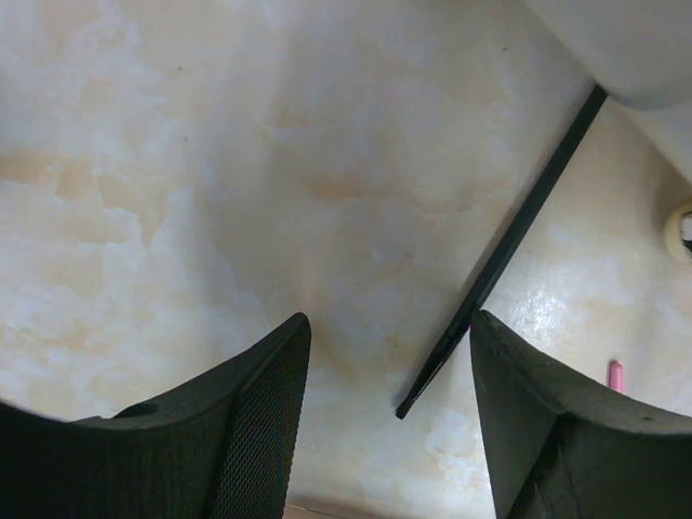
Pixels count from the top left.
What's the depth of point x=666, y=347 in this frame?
15.5 cm
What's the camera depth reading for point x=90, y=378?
15.8 cm
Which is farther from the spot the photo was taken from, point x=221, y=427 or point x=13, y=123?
point x=13, y=123
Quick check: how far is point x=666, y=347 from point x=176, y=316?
16.8 cm
